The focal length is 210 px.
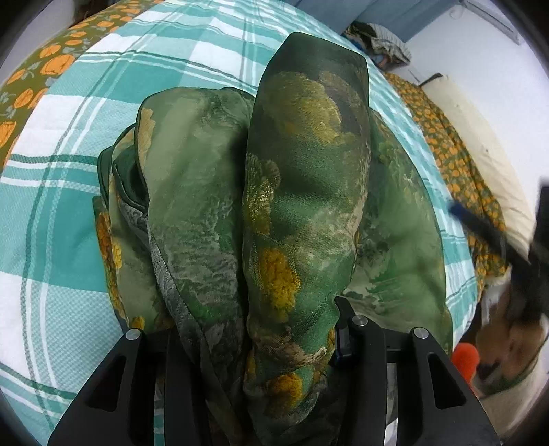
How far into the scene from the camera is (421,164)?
1.799 feet

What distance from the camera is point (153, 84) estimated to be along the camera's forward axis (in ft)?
0.50

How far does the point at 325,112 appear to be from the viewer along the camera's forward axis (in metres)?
0.06

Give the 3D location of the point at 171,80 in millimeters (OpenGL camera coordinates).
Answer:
(-108, 155, -164)

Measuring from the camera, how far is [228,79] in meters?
0.21

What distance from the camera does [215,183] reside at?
0.270 feet

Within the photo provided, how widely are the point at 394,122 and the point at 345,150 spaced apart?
0.69m

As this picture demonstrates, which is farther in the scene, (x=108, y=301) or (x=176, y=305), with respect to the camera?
(x=108, y=301)

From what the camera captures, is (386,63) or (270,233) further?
(386,63)

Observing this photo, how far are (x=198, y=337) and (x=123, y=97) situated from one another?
207mm

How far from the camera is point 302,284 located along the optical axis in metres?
0.06

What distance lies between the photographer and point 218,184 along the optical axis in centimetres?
8.2

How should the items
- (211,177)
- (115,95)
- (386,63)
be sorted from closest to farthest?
(211,177), (115,95), (386,63)

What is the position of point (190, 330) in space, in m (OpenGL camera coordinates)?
(-0.029, -0.037, -0.064)

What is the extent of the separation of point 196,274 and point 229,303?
0.050 feet

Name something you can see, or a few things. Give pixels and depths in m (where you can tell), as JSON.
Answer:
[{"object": "large green garment", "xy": [302, 192], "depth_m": 0.063}, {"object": "cream pillow", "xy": [480, 144]}, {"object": "orange-flowered sheet", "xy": [460, 172]}]

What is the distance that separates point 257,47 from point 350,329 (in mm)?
421

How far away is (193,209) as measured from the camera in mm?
77
